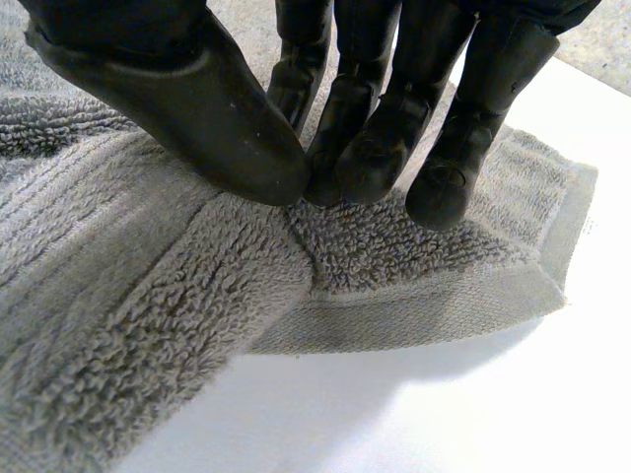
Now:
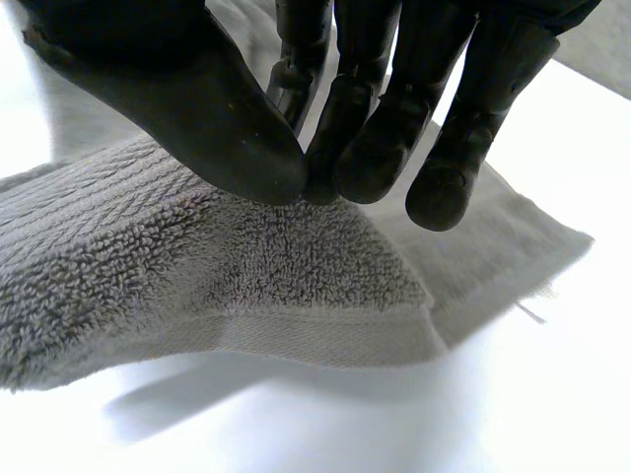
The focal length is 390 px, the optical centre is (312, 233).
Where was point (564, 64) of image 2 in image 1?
out of view
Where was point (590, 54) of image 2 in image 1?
out of view
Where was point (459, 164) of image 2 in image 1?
on the gripper
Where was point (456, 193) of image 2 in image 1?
on the gripper
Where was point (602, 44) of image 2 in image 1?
out of view
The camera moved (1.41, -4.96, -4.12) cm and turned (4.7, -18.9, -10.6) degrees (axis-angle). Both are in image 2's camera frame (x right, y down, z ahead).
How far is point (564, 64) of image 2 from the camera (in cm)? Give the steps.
In image 1: out of view, so can't triangulate
Estimated depth: about 58.0 cm
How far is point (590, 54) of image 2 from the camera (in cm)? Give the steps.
In image 1: out of view, so can't triangulate
Estimated depth: about 55.3 cm
